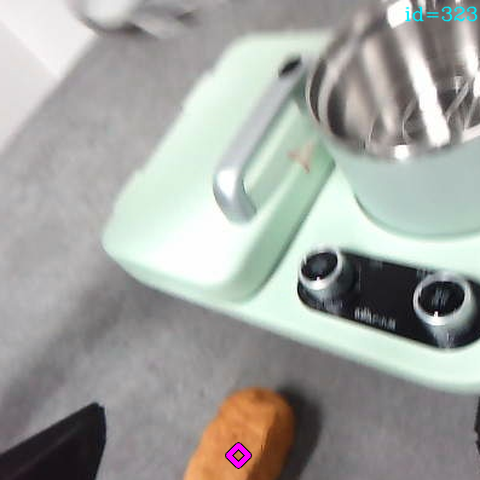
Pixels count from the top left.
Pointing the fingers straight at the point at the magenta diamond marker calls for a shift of 33 millimetres to the left and 154 millimetres down.
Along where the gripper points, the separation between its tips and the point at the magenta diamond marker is 182 millimetres.
